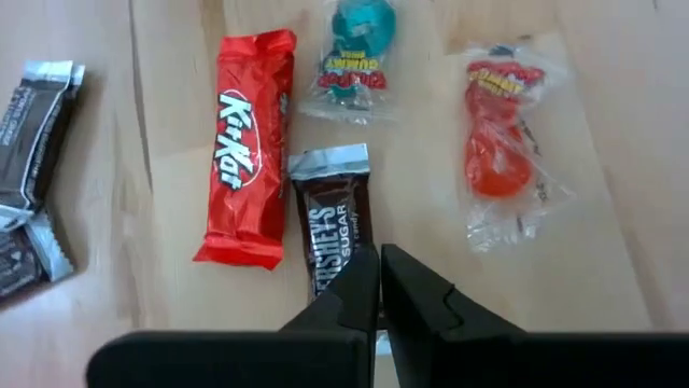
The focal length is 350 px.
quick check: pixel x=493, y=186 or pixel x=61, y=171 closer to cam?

pixel x=493, y=186

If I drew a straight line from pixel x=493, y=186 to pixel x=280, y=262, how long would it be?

84 mm

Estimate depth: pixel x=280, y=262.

136 mm

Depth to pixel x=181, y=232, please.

143 mm

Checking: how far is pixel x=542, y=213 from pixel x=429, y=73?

67 mm

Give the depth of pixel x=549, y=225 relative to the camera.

124 mm

